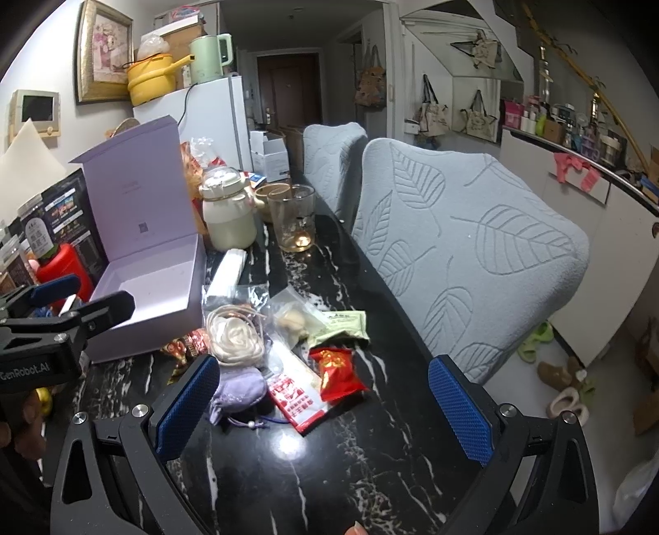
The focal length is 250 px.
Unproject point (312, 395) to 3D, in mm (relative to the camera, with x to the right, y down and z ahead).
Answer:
(-12, 118, 241)

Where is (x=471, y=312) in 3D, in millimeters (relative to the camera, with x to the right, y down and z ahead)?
(183, 39, 276)

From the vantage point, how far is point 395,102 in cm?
150.7

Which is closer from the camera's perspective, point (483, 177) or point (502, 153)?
point (483, 177)

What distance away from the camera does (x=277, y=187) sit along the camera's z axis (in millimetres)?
584

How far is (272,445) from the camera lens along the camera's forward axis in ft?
0.679

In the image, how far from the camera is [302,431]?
21.4 centimetres

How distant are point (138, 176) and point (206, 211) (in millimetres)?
159

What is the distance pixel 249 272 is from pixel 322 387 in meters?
0.266

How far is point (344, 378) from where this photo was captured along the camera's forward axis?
0.786ft

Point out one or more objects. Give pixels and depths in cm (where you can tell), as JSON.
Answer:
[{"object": "lilac drawstring pouch", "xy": [239, 391], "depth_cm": 22.1}, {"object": "green sachet", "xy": [342, 325], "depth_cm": 31.3}, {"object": "clear bag", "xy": [235, 342]}, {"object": "red packet", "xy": [338, 371], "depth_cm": 24.0}]

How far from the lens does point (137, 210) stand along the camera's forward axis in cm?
37.4

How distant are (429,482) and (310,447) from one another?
0.121 m

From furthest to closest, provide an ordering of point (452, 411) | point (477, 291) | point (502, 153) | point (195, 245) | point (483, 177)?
1. point (502, 153)
2. point (195, 245)
3. point (483, 177)
4. point (477, 291)
5. point (452, 411)

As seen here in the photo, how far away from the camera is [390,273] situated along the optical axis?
1.469 ft

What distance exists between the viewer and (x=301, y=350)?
0.991ft

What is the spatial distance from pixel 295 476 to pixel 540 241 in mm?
335
